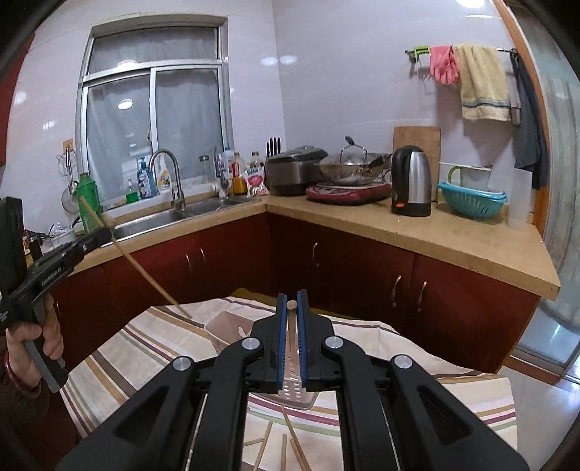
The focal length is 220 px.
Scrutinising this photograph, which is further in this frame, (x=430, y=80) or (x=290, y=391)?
(x=430, y=80)

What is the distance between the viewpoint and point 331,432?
258 mm

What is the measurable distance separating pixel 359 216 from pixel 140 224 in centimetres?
100.5

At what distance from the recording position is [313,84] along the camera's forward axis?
122.2 cm

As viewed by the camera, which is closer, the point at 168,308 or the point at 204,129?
the point at 168,308

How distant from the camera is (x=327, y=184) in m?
0.963

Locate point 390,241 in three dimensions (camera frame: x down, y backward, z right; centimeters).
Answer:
(-0.8, -55.3, 26.3)

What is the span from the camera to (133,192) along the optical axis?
3.545 feet

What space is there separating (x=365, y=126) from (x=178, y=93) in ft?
4.297

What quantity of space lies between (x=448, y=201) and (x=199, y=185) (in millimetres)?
1379

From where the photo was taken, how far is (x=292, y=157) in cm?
101.6

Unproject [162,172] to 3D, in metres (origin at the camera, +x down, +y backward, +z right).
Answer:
(-0.455, -1.193, -0.821)

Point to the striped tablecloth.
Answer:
(477, 397)

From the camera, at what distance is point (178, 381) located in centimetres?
5.1

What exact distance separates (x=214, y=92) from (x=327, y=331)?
1.841 m

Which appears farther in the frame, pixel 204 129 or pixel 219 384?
pixel 204 129

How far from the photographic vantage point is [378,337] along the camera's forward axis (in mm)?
462

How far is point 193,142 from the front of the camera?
136.8 centimetres
